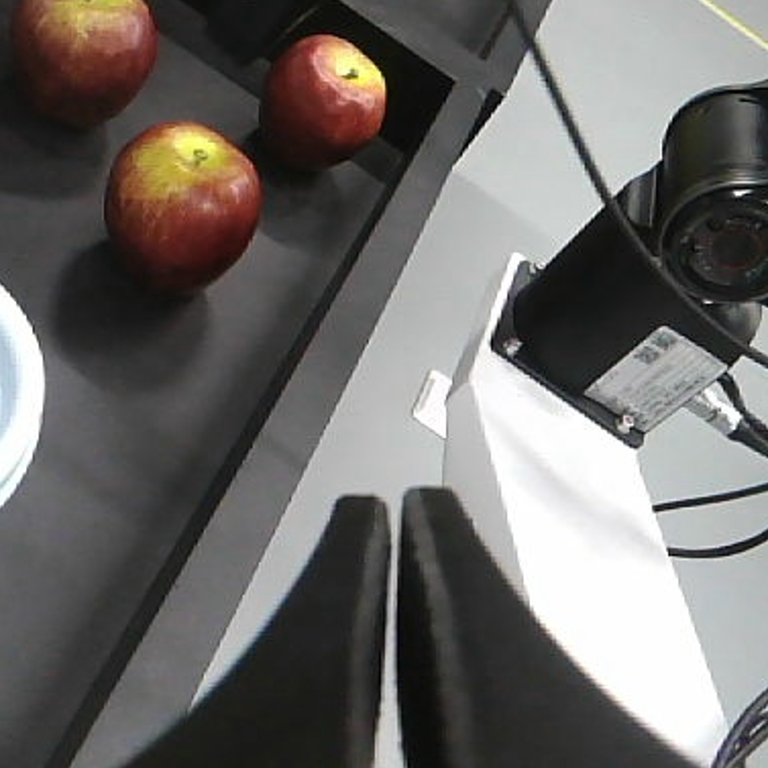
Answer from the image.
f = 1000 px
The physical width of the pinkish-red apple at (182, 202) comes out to 8 cm.
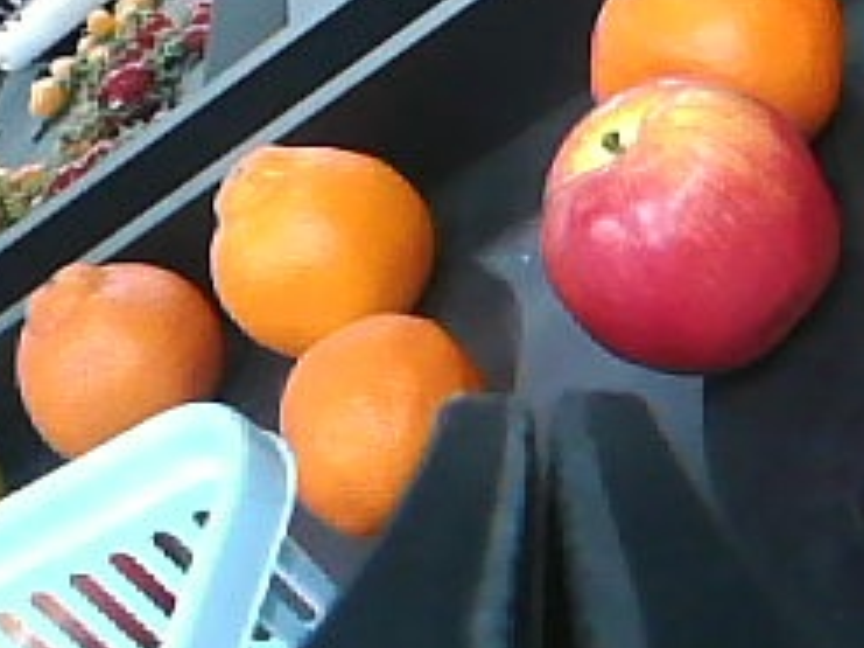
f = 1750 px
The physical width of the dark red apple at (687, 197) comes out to 9 cm.
